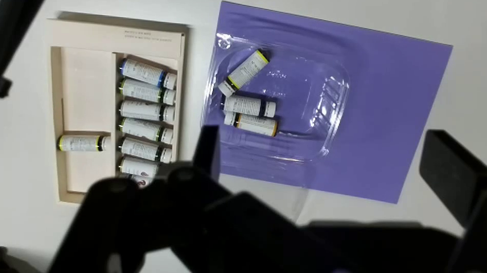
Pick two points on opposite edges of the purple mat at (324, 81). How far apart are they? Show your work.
Actual size ≈ 25.9 cm
Edge pixels: (304, 187), (336, 23)
Apparent size = √((336 - 304)² + (187 - 23)²) = 167 px
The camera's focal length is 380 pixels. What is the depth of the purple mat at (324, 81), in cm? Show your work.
Distance = focal length · actual size / apparent size = 380 · 25.9 / 167 = 58.9 cm
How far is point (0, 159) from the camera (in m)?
0.59
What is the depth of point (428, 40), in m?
0.53
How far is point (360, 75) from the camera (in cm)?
54.5
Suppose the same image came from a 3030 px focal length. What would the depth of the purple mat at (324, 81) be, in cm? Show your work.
Distance = focal length · actual size / apparent size = 3030 · 25.9 / 167 = 469.9 cm
